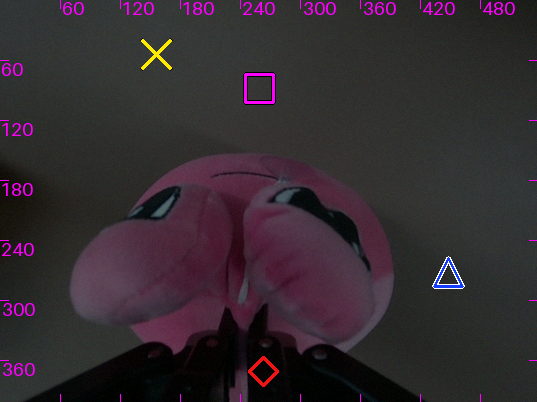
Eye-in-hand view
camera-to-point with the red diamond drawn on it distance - 9.9 centimeters.
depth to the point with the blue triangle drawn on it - 34.6 centimeters.
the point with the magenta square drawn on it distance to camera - 31.9 centimeters.
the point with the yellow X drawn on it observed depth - 31.9 centimeters.
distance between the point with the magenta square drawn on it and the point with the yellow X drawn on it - 10.8 centimeters.
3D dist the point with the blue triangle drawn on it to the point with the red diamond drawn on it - 31.5 centimeters.
